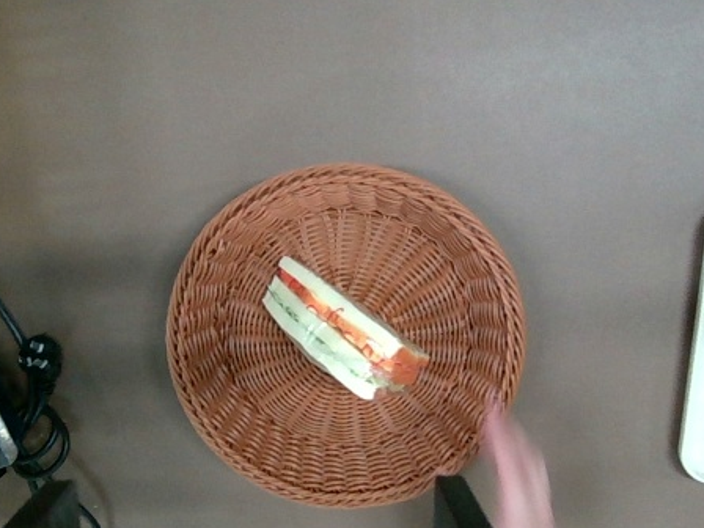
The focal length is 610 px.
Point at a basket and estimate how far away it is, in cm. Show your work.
Location: (236, 404)
Endpoints: (167, 336), (524, 336)
Size in the image = 524 - 167 = 357 px
Real size ~ 29.0 cm
Distance = focal length * real size / size in the image = 610 * 29.0 / 357 = 49.6 cm
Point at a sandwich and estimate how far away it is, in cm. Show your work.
Location: (341, 329)
Endpoints: (317, 364), (357, 307)
Size in the image = sqrt((357 - 317)**2 + (364 - 307)**2) = 70 px
Real size ~ 5.4 cm
Distance = focal length * real size / size in the image = 610 * 5.4 / 70 = 47.1 cm
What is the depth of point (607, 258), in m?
0.53
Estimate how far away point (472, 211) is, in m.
0.52
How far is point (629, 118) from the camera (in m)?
0.50
